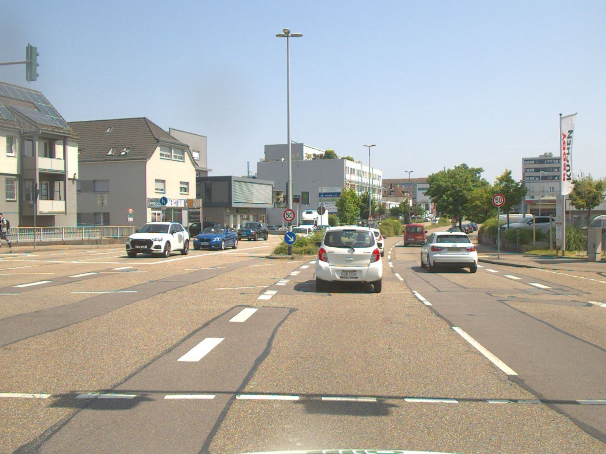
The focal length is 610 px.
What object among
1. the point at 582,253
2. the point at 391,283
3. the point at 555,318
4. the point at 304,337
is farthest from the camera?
the point at 582,253

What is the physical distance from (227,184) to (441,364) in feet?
235

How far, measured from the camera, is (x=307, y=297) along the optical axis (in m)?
13.4

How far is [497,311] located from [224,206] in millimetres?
67394

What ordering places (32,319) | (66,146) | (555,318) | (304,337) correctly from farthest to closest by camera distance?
(66,146) > (555,318) > (32,319) > (304,337)

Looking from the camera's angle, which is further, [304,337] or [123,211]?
[123,211]

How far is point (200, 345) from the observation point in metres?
7.95

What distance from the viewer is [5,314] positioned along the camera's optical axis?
1041 centimetres

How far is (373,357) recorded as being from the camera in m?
7.34

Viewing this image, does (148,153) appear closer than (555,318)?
No

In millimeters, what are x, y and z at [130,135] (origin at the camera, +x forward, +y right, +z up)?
(65926, -18468, 9319)

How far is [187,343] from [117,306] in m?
3.93

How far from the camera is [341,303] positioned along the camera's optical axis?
12437 millimetres

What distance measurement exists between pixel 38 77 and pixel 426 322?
17.7 metres

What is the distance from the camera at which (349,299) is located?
13220 mm

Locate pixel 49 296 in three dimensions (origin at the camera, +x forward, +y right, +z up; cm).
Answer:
(1304, -533, -139)

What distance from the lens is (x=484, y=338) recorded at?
28.3ft

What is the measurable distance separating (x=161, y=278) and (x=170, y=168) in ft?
164

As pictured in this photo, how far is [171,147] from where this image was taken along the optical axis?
66.4 metres

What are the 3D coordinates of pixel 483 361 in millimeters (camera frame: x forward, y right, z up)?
(7158, 2130, -1516)

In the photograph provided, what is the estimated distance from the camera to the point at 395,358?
24.0 feet

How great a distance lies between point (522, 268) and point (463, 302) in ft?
40.7

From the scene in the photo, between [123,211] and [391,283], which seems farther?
[123,211]
